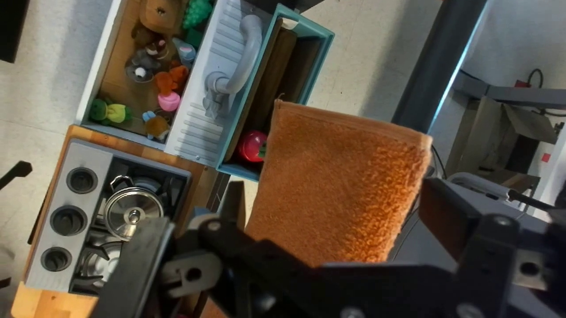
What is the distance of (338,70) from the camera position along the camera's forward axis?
3.842ft

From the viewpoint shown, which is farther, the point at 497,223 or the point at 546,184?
the point at 546,184

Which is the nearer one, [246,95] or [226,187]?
[246,95]

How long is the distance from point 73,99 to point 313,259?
1.107m

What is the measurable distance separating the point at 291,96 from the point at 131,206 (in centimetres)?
33.2

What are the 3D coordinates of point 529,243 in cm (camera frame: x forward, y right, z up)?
(11.6, 8.9, -3.0)

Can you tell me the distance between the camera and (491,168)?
4.491ft

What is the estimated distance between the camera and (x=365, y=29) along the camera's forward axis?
1177mm

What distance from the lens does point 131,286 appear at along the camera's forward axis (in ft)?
0.281

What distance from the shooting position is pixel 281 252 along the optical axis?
0.096 metres

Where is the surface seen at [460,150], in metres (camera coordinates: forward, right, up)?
(1.348, 0.741, 0.036)

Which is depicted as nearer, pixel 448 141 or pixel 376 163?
pixel 376 163

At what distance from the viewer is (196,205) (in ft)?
2.076

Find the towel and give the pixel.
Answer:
[336,181]

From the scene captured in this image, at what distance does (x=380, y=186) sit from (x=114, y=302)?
0.132 metres

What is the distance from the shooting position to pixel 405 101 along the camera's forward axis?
17.6cm

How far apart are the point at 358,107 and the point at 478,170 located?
0.597 meters

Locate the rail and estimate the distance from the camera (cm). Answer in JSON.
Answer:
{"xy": [435, 66], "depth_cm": 17.0}

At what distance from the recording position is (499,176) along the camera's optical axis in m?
1.339
